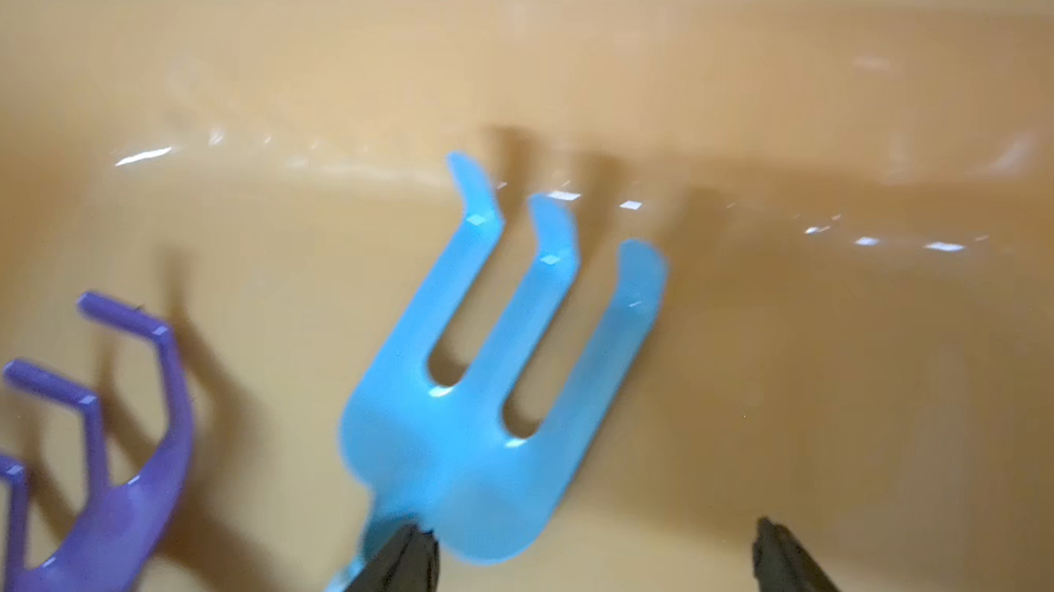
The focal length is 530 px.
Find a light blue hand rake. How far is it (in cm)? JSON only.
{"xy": [457, 478], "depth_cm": 14.4}
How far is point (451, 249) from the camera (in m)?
0.17
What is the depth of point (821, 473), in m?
0.13
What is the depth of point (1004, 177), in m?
0.12
